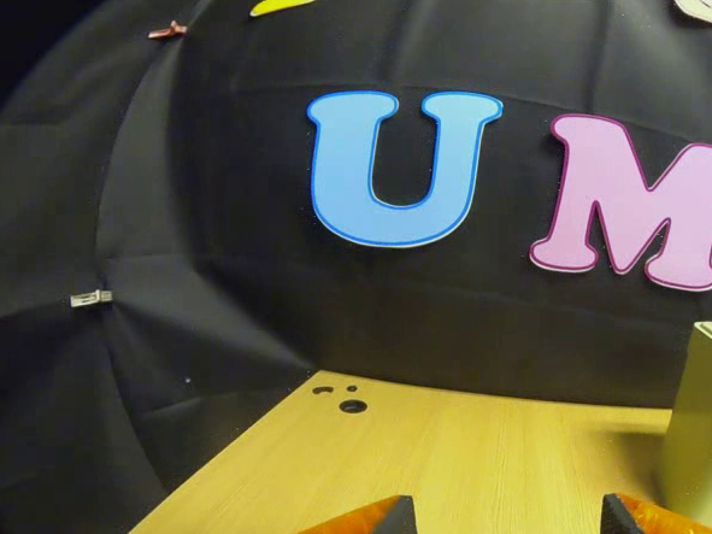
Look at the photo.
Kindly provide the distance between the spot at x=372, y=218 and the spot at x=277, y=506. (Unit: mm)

roughly 530 mm

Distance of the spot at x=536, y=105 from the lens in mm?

roughly 547 mm

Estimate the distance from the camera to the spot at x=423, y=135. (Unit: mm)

roughly 627 mm

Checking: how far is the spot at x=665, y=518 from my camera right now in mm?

roughly 72 mm

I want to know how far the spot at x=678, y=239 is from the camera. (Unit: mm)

roughly 477 mm

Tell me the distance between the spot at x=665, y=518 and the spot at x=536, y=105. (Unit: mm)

roughly 655 mm

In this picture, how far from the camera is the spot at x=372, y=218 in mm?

roughly 681 mm

